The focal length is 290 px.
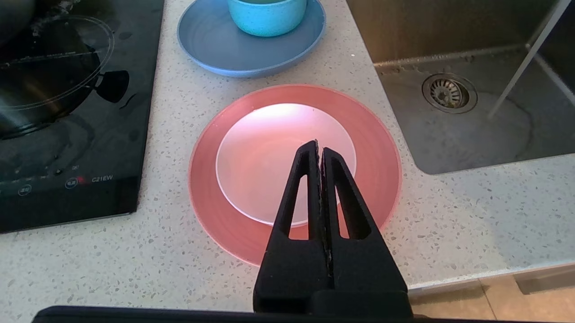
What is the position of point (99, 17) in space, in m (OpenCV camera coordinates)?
(-0.282, -0.223, 0.431)

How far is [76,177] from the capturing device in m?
0.298

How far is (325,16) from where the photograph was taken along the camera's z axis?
368 mm

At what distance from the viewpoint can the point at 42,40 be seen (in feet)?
1.331

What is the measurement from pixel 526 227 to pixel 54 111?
510 mm

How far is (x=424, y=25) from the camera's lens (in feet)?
1.744

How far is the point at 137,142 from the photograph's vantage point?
12.41 inches

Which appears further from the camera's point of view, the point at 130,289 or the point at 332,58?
the point at 332,58

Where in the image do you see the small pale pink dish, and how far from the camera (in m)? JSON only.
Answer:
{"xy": [270, 148], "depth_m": 0.262}

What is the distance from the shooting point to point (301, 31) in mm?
377

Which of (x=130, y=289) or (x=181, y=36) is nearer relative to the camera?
(x=130, y=289)

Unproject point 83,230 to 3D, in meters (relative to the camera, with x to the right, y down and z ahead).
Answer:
(-0.194, 0.061, 0.274)

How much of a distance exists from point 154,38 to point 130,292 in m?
0.329

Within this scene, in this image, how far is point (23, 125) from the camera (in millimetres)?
336

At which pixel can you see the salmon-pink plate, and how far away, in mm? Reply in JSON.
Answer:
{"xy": [377, 148], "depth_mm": 268}

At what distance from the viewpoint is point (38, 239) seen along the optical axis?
27.2cm

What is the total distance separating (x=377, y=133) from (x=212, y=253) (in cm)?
18.6

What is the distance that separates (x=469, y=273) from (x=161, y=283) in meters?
0.257
